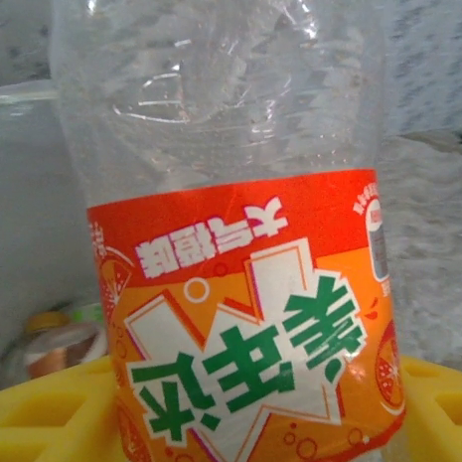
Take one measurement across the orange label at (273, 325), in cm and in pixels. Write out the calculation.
True size ≈ 4.4 cm
Opposite edges: (110, 345), (391, 311)
Size in pixels = sqrt((391 - 110)^2 + (345 - 311)^2) = 283 px
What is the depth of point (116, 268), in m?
0.056
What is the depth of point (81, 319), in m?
0.372
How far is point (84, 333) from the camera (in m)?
0.298
